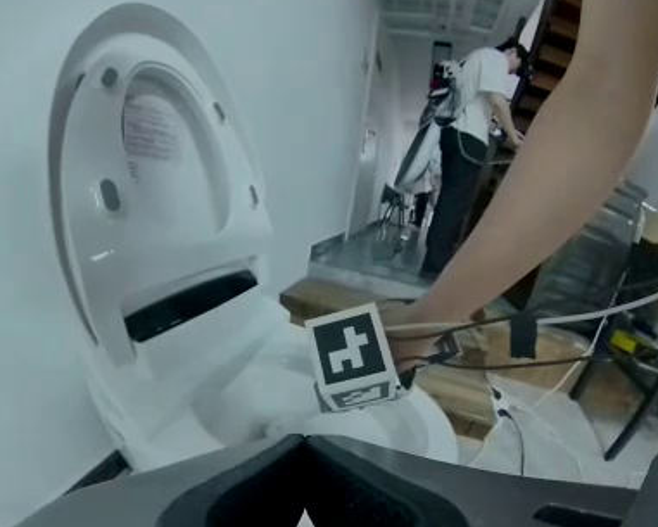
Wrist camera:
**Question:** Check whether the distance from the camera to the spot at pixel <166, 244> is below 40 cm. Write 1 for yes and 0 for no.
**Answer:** 1

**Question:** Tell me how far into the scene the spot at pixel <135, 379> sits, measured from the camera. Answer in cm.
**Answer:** Depth: 26.7 cm.

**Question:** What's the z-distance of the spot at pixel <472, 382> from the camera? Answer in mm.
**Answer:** 974 mm.

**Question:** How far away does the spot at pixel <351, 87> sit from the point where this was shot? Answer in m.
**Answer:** Its depth is about 1.786 m.

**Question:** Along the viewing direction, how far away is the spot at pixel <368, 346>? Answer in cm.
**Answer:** Looks like 20.9 cm.

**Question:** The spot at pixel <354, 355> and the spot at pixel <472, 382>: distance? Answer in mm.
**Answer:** Close to 1054 mm.

